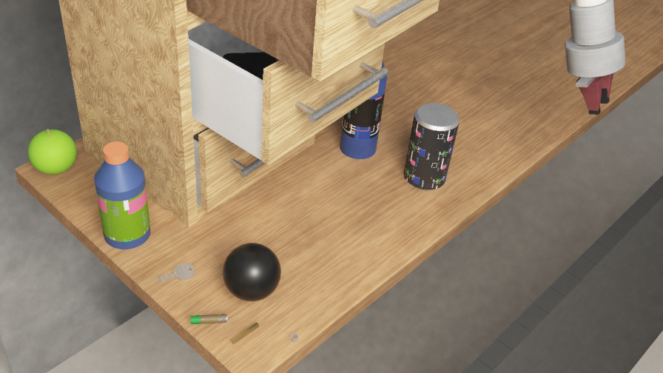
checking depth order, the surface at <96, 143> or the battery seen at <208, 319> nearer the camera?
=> The battery seen at <208, 319>.
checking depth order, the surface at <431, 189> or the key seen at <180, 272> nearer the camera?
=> The key seen at <180, 272>.
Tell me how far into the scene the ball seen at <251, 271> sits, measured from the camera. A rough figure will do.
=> 36 inches.
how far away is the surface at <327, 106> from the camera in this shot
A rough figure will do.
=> 35 inches.
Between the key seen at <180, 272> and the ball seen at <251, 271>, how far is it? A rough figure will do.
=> 5 inches.
